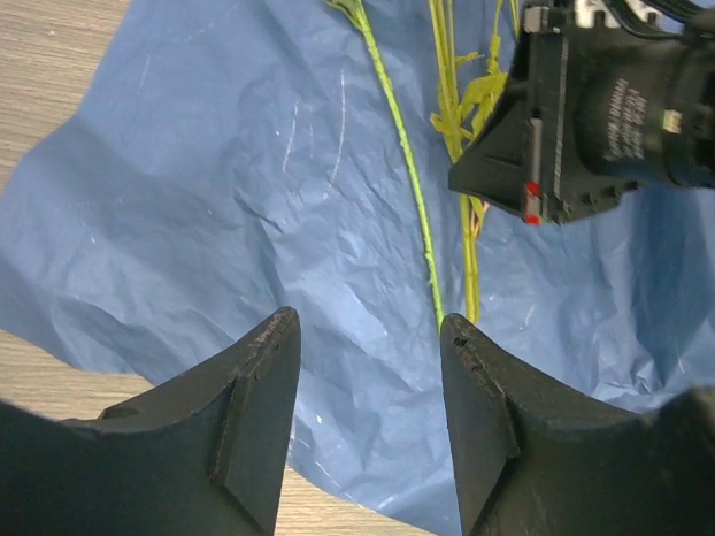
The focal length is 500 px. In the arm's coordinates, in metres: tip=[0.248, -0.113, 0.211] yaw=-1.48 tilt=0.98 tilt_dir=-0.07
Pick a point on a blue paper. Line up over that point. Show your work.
Blue paper: pixel (205, 207)
Spot straight below the gripper: (309, 314)
Offset right in the picture ≈ -0.068 m
Offset up in the picture ≈ 0.069 m
Picture right, in the arm's axes = (cos(yaw), sin(yaw)) = (cos(-1.48), sin(-1.48)) = (0.091, -0.996)
Picture up, in the arm's axes = (-sin(yaw), cos(yaw)) = (0.996, 0.091)
Move = offset right × picture right + offset up × picture up = -0.068 × (0.091, -0.996) + 0.069 × (0.996, 0.091) = (0.063, 0.074) m
New position = tip + move = (0.248, -0.113) + (0.063, 0.074) = (0.311, -0.039) m
Length of the move = √(0.063² + 0.074²) = 0.097 m
Lined up already (within 0.02 m)? 0.097 ≥ 0.02, so no
